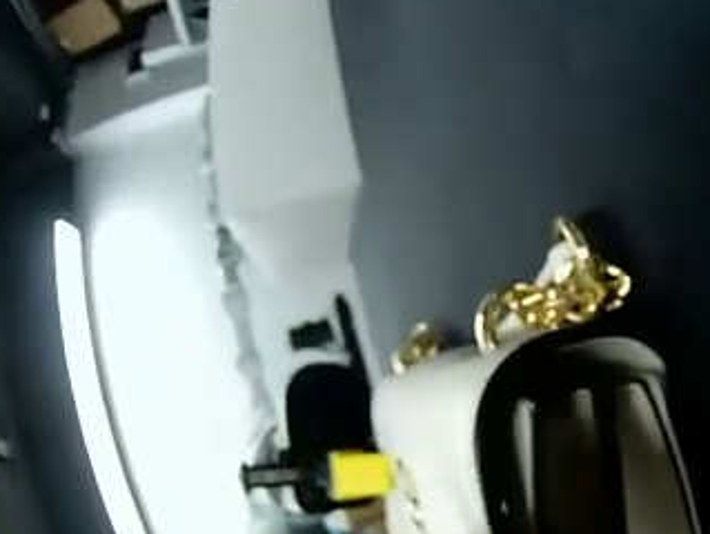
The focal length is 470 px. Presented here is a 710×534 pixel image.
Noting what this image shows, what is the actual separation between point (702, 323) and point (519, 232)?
3.23 inches

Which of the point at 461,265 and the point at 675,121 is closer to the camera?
the point at 675,121

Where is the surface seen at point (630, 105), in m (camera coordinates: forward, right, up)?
(0.085, 0.055, 0.038)

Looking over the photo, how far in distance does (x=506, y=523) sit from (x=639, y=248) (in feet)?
0.230

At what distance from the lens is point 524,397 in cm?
9.5

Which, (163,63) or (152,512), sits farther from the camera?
(163,63)

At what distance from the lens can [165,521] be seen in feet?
8.547

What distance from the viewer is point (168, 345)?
9.448ft

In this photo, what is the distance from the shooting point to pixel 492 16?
14.1cm

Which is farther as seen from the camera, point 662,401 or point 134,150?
point 134,150

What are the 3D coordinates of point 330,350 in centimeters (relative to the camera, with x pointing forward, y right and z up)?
(212.4, -11.5, -36.8)

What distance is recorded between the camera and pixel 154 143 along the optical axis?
125.80 inches

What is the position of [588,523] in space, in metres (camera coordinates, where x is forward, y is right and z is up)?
(0.079, 0.047, -0.054)

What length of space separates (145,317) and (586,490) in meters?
3.195

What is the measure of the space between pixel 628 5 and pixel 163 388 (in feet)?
10.271

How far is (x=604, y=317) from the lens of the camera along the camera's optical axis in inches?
4.03

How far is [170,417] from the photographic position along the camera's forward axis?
2773mm

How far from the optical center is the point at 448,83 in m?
0.194

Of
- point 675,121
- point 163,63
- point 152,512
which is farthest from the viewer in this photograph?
point 163,63

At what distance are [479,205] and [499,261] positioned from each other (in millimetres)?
26

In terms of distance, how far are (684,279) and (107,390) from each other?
130.89 inches

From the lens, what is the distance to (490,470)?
0.093 meters

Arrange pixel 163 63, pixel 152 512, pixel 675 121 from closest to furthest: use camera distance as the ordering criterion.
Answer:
1. pixel 675 121
2. pixel 152 512
3. pixel 163 63
